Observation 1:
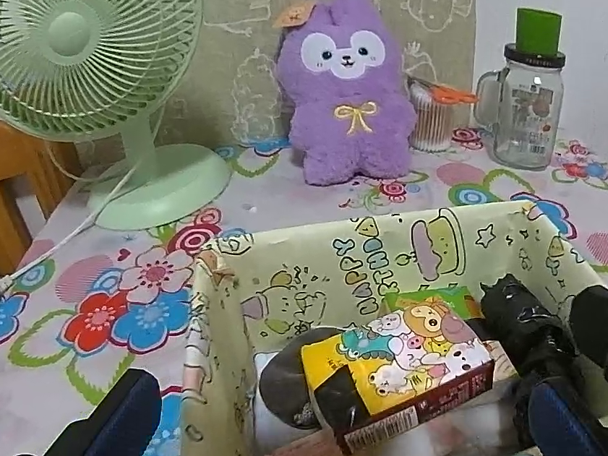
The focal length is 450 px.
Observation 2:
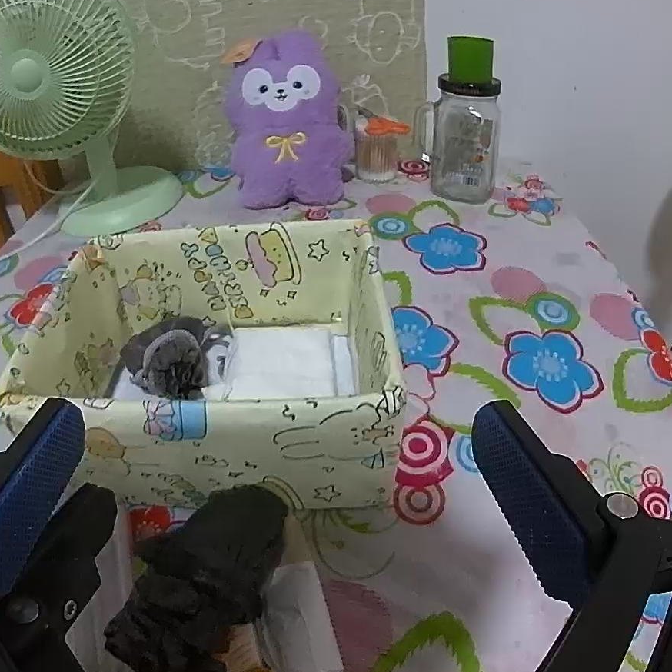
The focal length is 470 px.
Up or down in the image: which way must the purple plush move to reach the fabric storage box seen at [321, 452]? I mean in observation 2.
down
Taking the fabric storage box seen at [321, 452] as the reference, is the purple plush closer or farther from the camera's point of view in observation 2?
farther
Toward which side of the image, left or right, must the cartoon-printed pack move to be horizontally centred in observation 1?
left
